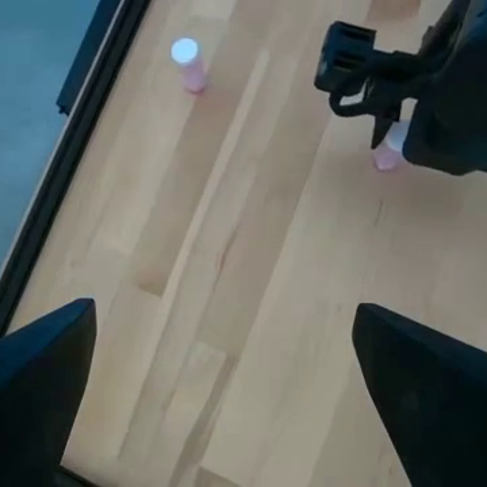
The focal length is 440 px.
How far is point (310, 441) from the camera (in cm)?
39.0
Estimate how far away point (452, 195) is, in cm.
40.7
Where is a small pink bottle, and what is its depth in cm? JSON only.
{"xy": [184, 49], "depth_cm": 42.3}
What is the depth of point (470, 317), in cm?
38.4
